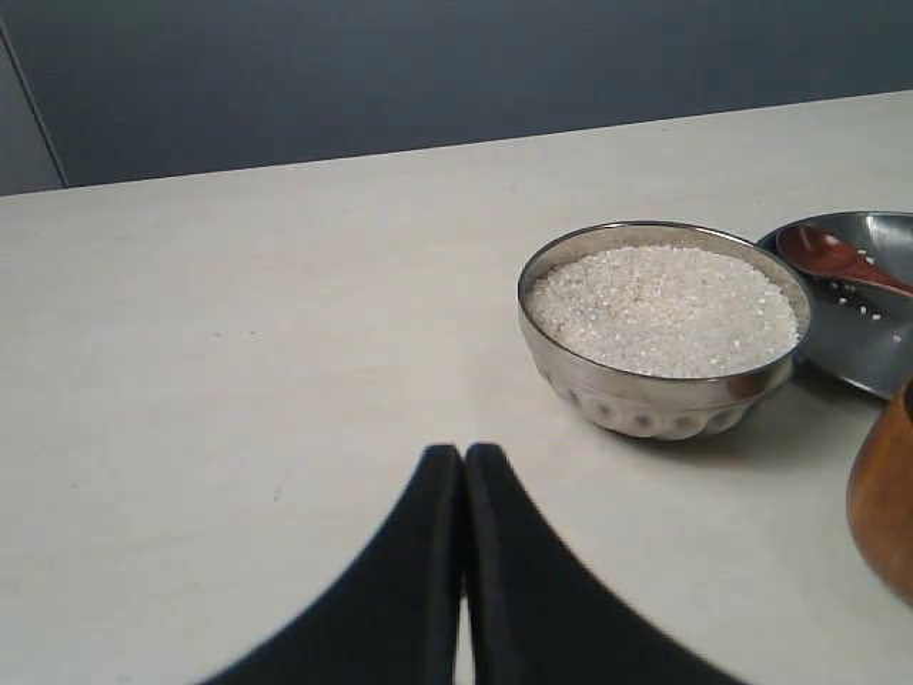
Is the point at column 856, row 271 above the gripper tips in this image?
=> Yes.
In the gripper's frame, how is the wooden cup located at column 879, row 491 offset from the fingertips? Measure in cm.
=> The fingertips will meet the wooden cup located at column 879, row 491 after a gripper-frame move of 15.3 cm right, 8.0 cm down and 11.7 cm forward.
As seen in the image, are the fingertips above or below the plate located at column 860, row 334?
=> The fingertips appear below the plate located at column 860, row 334 in the image.
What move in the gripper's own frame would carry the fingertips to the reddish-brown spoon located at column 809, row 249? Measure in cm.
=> The hand-frame displacement from the fingertips to the reddish-brown spoon located at column 809, row 249 is 22.4 cm right, 5.0 cm down and 33.4 cm forward.
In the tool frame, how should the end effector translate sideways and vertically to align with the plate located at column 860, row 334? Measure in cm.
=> The alignment correction needed for the plate located at column 860, row 334 in the tool frame is 22.7 cm right and 8.1 cm down.
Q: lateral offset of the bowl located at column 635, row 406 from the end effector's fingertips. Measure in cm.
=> The lateral shift required before the jaws line up with the bowl located at column 635, row 406 is 7.4 cm right.
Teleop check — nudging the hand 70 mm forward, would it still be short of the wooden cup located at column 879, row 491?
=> Yes.
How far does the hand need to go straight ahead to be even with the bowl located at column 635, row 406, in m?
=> Projected onto the approach axis, the distance from the fingertips to the bowl located at column 635, row 406 comes to 0.160 m.
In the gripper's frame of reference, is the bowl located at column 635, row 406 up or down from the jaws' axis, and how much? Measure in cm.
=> For the arm to point straight at the bowl located at column 635, row 406, its up/down shift in the gripper's frame is 6.8 cm down.
